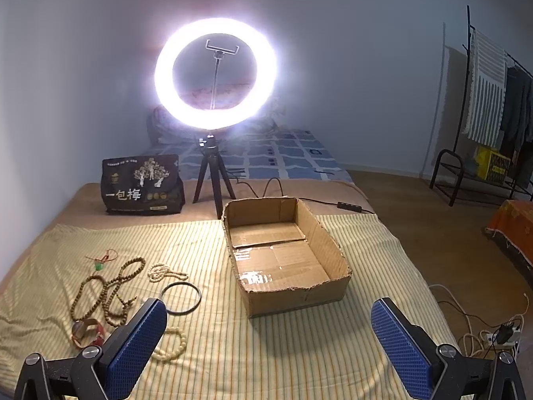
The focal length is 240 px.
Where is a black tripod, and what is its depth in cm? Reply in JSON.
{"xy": [211, 159], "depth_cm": 55.7}
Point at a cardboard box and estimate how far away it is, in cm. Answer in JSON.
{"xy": [288, 265], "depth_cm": 44.7}
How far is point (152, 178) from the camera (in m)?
0.567
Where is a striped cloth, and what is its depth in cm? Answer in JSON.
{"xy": [297, 395], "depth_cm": 25.1}
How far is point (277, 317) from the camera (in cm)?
35.5
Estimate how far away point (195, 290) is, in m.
0.391
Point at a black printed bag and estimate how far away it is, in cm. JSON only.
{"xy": [143, 184], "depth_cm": 56.5}
